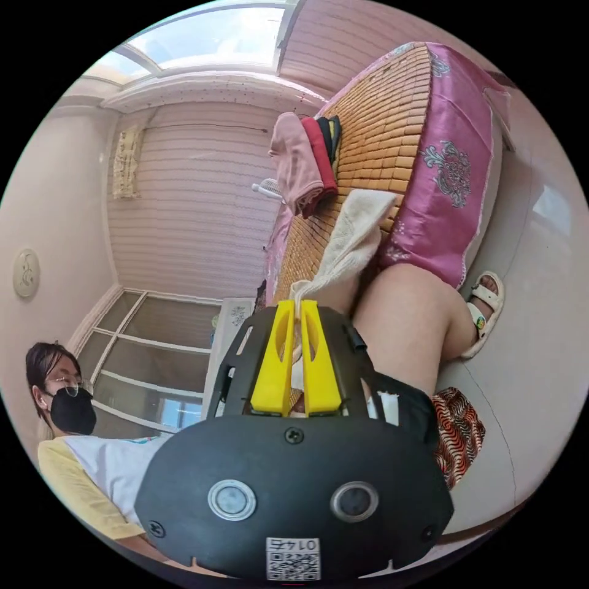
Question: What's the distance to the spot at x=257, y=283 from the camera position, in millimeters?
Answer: 2432 millimeters.

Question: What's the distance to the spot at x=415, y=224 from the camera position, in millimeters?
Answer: 217 millimeters.

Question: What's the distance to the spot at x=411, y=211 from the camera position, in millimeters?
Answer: 212 millimeters.

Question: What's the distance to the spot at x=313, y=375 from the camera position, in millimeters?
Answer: 68 millimeters.

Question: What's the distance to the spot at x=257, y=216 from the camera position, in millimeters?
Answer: 1890 millimeters.

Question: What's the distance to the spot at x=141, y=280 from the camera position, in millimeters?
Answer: 2032 millimeters.

